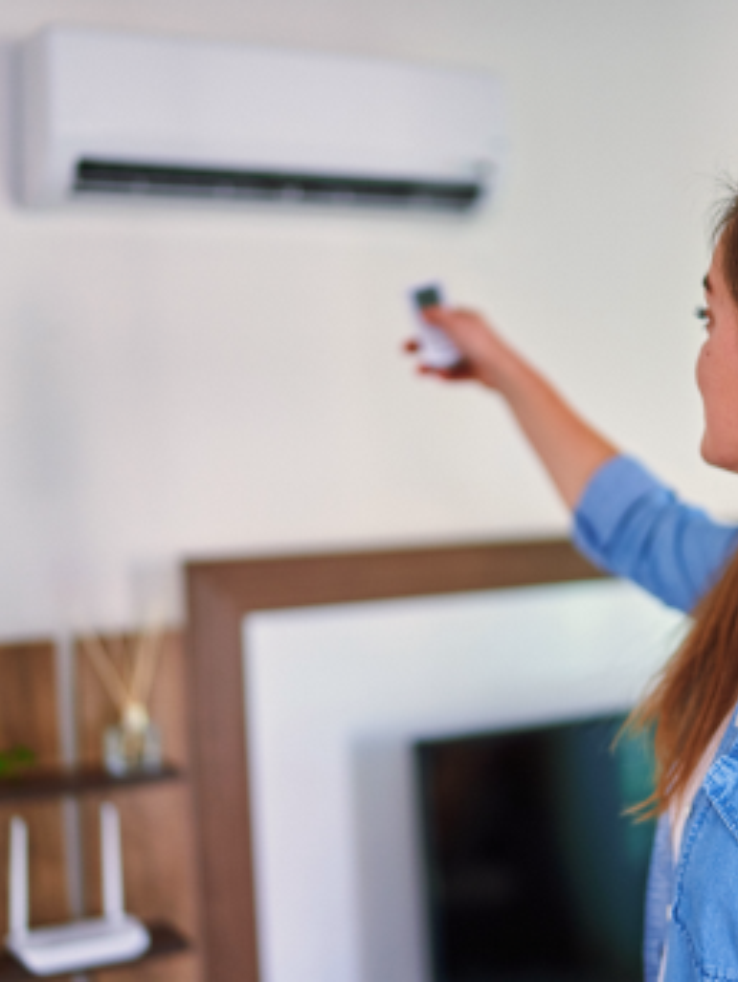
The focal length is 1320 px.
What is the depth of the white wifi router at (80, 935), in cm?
196.4
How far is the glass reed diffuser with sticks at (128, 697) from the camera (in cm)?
210.2
